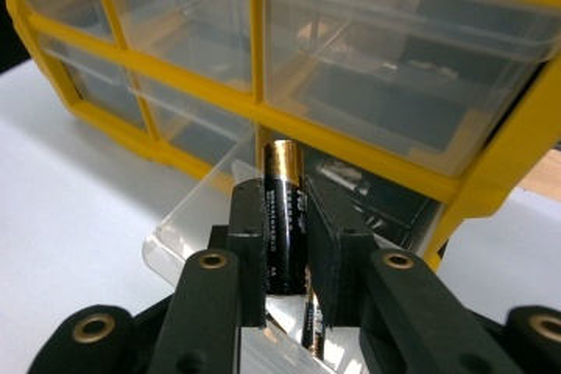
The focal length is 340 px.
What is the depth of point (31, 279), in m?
0.270
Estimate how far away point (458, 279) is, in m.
0.257
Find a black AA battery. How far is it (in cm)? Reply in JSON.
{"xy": [284, 162], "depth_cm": 9.5}
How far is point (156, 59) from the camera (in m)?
0.239
